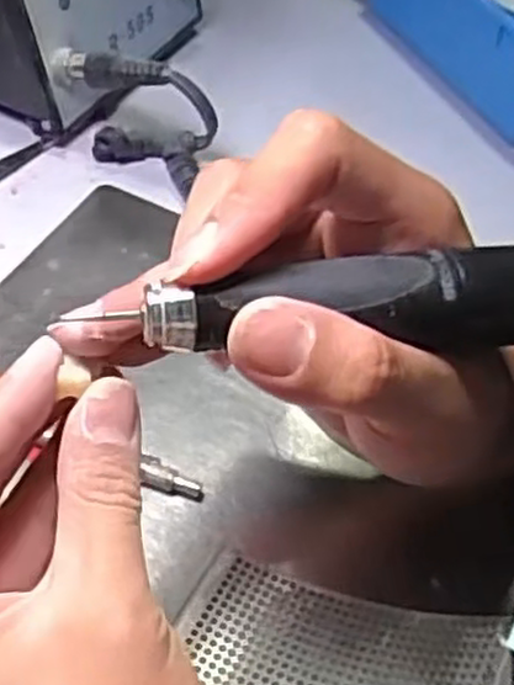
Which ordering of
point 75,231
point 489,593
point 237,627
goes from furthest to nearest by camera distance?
point 75,231 → point 489,593 → point 237,627

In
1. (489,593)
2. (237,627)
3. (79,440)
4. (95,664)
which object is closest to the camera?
(95,664)

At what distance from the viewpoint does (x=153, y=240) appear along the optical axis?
1.411 feet

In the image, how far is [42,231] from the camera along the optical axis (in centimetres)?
42.6

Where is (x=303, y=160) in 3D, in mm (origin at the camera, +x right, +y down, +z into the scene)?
(10, -41, 208)

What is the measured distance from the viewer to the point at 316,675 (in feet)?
0.913

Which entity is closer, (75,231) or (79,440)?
(79,440)

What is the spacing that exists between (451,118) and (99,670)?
439 mm

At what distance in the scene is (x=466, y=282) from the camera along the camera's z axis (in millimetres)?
218

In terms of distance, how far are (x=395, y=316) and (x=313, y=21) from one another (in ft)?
1.382

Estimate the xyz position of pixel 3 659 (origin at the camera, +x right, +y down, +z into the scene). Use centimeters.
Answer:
(-5.1, 6.4, 17.3)

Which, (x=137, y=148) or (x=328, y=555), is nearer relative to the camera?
(x=328, y=555)

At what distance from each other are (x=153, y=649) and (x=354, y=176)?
0.383ft

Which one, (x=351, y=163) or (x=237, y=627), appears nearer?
(x=351, y=163)

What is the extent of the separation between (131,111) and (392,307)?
1.057ft

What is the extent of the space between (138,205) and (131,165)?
29mm

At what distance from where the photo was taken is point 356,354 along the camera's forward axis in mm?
201

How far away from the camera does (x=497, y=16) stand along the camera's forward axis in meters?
0.478

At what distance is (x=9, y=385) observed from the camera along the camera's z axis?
20.4 centimetres

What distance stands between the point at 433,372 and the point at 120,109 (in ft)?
1.065

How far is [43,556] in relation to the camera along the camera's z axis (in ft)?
0.716

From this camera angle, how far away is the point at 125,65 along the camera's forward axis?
422 millimetres

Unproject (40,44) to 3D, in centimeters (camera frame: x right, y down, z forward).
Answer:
(-10.6, -14.5, 42.8)
